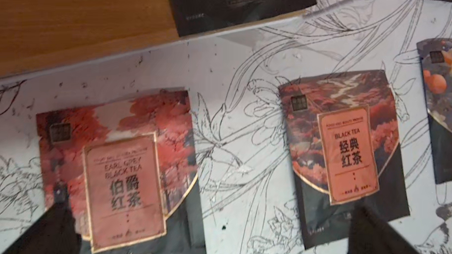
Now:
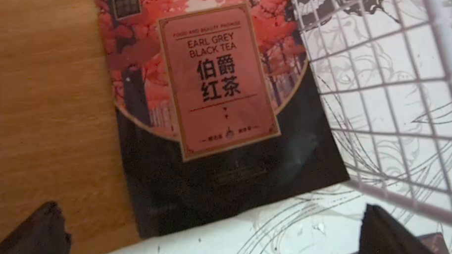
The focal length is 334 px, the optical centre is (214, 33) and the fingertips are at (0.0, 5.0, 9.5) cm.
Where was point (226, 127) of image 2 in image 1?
out of view
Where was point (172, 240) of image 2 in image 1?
[197, 50]
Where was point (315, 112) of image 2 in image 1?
out of view
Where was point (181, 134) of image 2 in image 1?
out of view
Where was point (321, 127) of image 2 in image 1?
out of view
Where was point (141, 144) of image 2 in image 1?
out of view
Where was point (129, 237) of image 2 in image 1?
[172, 36]
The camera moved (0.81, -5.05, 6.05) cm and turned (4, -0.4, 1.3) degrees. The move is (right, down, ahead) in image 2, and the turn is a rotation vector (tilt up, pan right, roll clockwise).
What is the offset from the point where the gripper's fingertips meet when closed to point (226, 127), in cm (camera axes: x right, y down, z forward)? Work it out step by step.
In image 1: out of view, so can't triangulate
Depth by eye ≈ 11.9 cm
Right of the camera ≈ 0.4 cm
Down from the camera ≈ 3.1 cm
From the fingertips = (right, down, depth) - fingertips = (0.4, 3.1, 11.9) - (0.0, 5.0, 9.5) = (0.4, -1.9, 2.4) cm
Would the fingertips close on that exact spot? no
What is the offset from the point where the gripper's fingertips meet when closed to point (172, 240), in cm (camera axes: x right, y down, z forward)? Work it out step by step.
In image 1: (197, 50)
Lens distortion: small
Corrected for the turn = (197, 50) rotated by (-4, 0.4, -1.3) degrees = (200, 74)
Parallax in y = 74 - 240 = -166 px
Pixels from centre = 74 - 33 = 41 px
Depth = (focal length × move down - pixels from centre × move ahead) / parallax = (334 × (-5.05) - 41 × 6.05) / (-166) = (-1686.7 - 248.05) / (-166) = -1934.75 / (-166) = 11.7 cm
Right of the camera ≈ -1.5 cm
Down from the camera ≈ 6.8 cm
From the fingertips = (right, down, depth) - fingertips = (-1.5, 6.8, 11.7) - (0.0, 5.0, 9.5) = (-1.5, 1.8, 2.2) cm
Would the fingertips close on that exact spot? no
